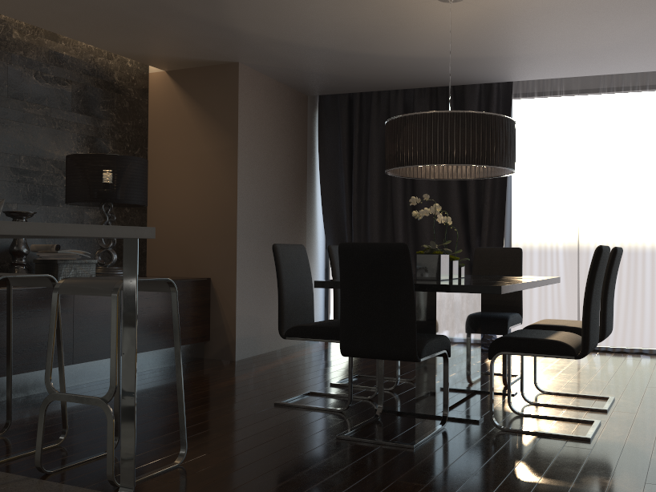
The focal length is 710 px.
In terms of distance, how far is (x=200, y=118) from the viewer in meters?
6.15

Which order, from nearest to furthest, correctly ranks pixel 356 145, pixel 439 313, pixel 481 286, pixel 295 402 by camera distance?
pixel 481 286 < pixel 439 313 < pixel 295 402 < pixel 356 145

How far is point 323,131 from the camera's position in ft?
24.4

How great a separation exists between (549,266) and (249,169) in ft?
9.77

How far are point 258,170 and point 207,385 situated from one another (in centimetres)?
215

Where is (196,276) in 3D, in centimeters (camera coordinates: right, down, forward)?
(-112, 26, 615)

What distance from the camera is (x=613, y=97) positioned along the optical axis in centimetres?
643

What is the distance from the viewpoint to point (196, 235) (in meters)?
6.16

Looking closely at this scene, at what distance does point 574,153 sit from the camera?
656 cm

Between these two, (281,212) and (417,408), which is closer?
(417,408)

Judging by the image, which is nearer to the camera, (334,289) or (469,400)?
(469,400)

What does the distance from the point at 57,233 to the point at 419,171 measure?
252 centimetres

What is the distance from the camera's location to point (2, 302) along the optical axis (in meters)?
4.35

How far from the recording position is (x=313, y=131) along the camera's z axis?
7.32 meters

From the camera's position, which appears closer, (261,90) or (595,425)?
(595,425)

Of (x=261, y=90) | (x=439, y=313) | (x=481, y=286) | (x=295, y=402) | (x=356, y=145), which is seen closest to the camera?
(x=481, y=286)

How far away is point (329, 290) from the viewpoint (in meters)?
7.61

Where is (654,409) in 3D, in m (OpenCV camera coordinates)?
(1.93, 0.97, 4.05)

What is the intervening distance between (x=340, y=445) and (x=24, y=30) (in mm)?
3913

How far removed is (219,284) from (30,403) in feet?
6.56

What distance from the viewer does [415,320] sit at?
330cm

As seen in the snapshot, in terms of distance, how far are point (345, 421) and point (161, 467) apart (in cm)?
113

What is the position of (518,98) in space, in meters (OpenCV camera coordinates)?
(1.86, -1.44, 6.77)
